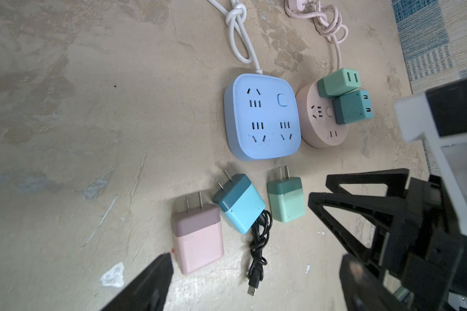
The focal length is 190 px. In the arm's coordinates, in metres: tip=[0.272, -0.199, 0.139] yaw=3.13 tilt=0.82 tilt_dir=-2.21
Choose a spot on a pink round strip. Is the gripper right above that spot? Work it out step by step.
Pink round strip: pixel (323, 125)
Where the gripper would land: (188, 203)
Error right in the picture: about 0.187 m
Error up in the picture: about 0.091 m
Picture right, in the arm's axes = (cos(yaw), sin(yaw)) = (cos(3.13), sin(3.13)) = (-1.000, 0.012)
Picture up, in the arm's axes = (-sin(yaw), cos(yaw)) = (-0.012, -1.000)
Move = error right * picture right + error up * picture up = 0.187 * (-1.000, 0.012) + 0.091 * (-0.012, -1.000) = (-0.188, -0.089) m
New position = tip + move = (0.272, -0.199) + (-0.188, -0.089) = (0.084, -0.288) m
Distance to move = sqrt((-0.188)^2 + (-0.089)^2) = 0.208 m
Lined up (within 0.02 m)? 0.208 >= 0.02, so no
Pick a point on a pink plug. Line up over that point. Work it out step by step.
Pink plug: pixel (196, 240)
Where the gripper would land: (188, 203)
Error right in the picture: about 0.002 m
Error up in the picture: about -0.026 m
Picture right, in the arm's axes = (cos(yaw), sin(yaw)) = (cos(3.13), sin(3.13)) = (-1.000, 0.012)
Picture up, in the arm's axes = (-sin(yaw), cos(yaw)) = (-0.012, -1.000)
Move = error right * picture right + error up * picture up = 0.002 * (-1.000, 0.012) + (-0.026) * (-0.012, -1.000) = (-0.002, 0.026) m
New position = tip + move = (0.272, -0.199) + (-0.002, 0.026) = (0.270, -0.173) m
Distance to move = sqrt((-0.002)^2 + 0.026^2) = 0.026 m
Lined up before the move (within 0.02 m)? 0.026 >= 0.02, so no
